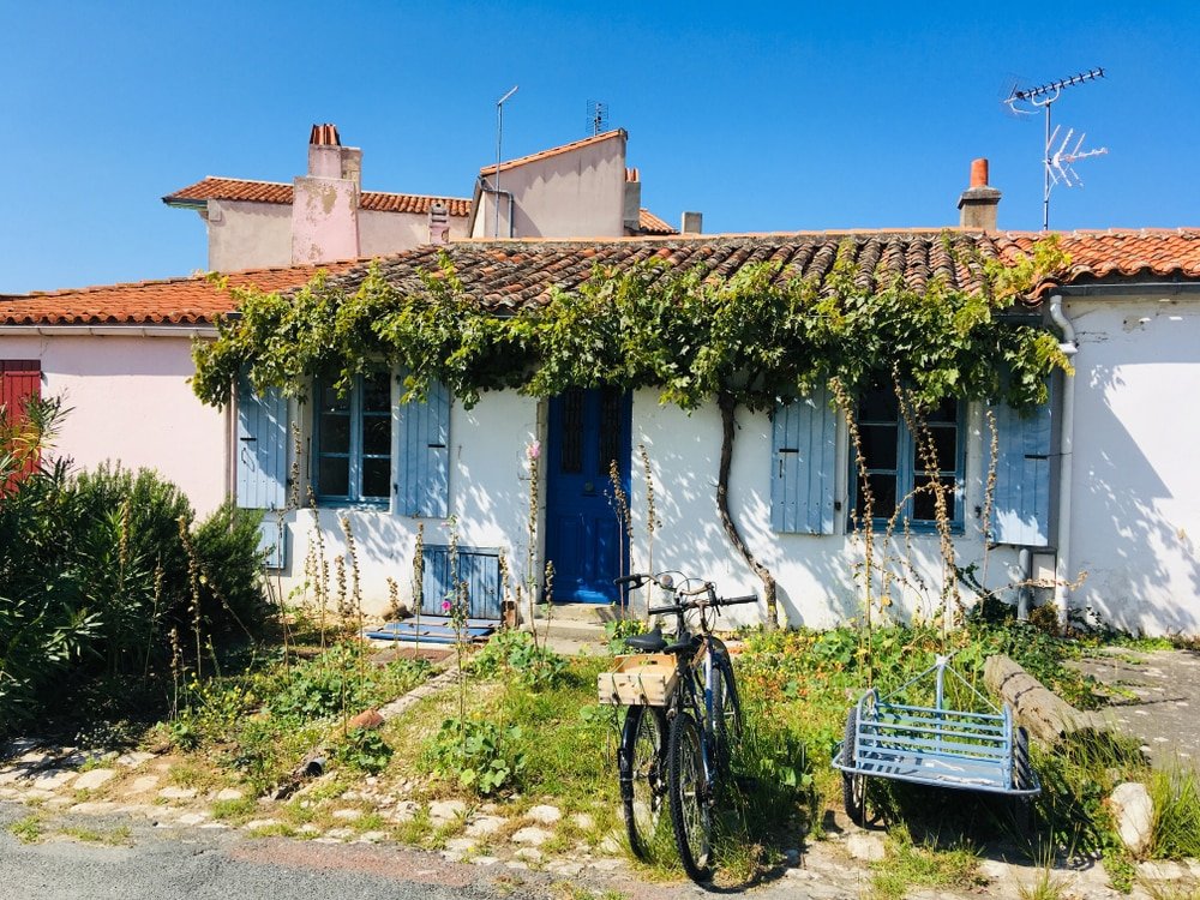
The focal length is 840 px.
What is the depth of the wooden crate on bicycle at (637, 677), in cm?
352.7
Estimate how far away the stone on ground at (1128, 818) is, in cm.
374.0
